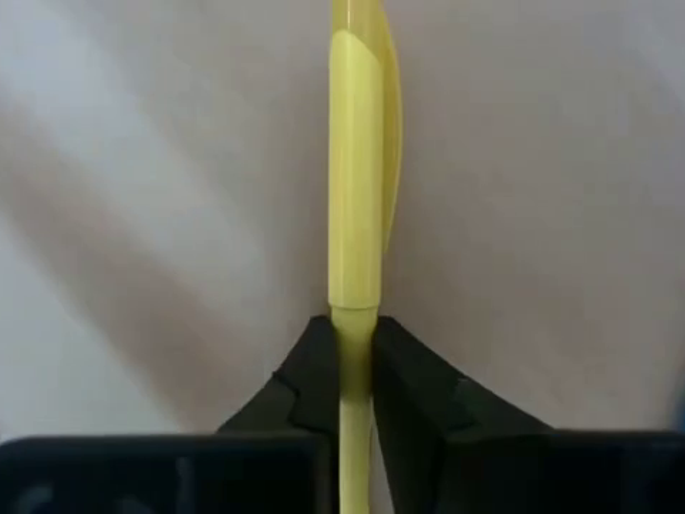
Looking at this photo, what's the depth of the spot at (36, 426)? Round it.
12 cm

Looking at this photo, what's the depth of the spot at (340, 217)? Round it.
10 cm

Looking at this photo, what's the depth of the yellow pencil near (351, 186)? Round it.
10 cm

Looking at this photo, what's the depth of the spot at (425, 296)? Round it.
12 cm

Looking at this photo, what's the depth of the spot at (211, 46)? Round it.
11 cm

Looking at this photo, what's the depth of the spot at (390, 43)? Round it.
10 cm

